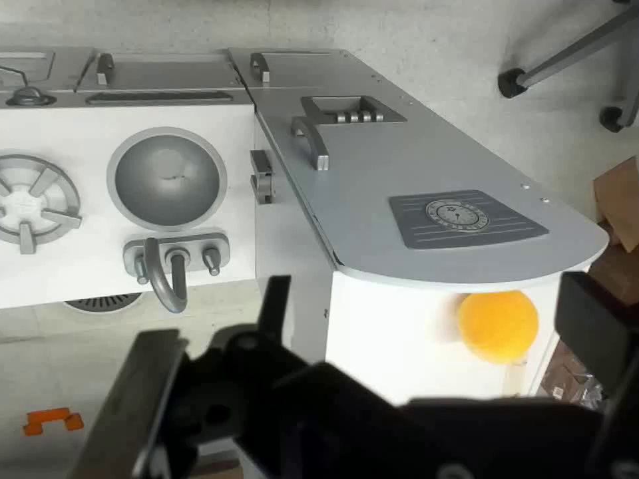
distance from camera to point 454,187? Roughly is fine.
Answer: It's about 50 cm away.
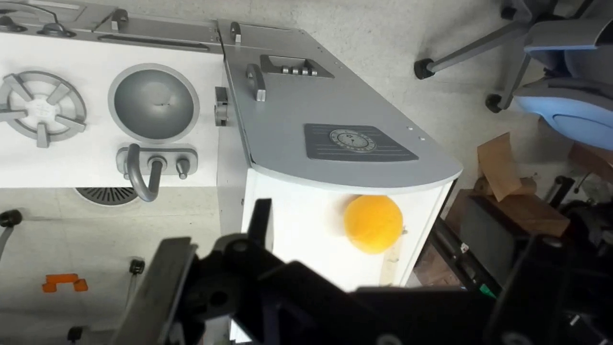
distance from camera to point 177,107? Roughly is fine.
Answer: It's about 71 cm away.
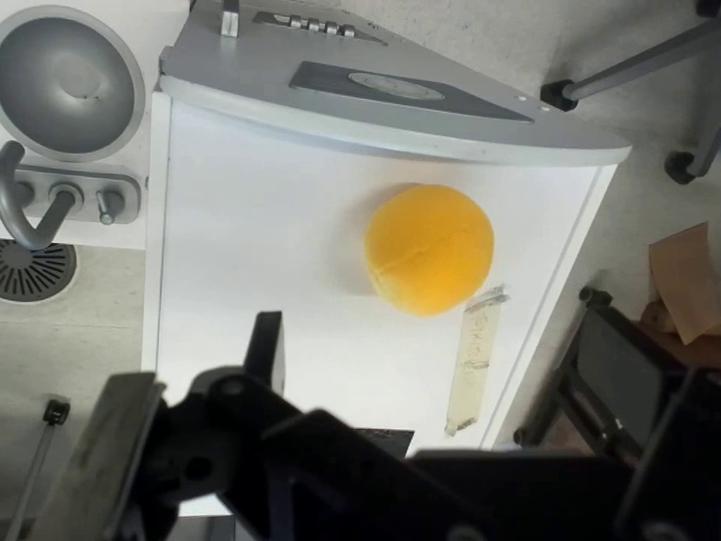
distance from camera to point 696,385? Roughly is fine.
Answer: It's about 12 cm away.
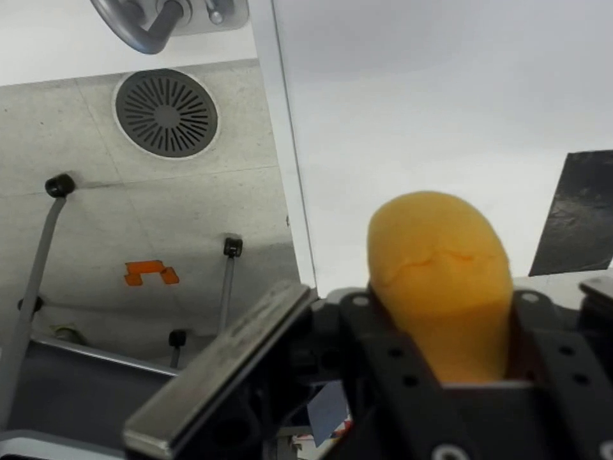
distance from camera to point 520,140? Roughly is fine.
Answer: It's about 22 cm away.
